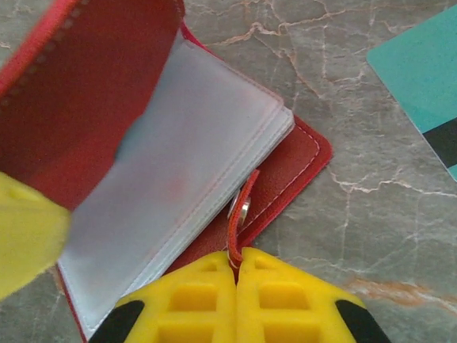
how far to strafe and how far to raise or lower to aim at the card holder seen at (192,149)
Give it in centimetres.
2 left, 3 up
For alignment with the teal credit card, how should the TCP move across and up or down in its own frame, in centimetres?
6 right, 5 up
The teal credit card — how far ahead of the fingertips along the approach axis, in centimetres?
3
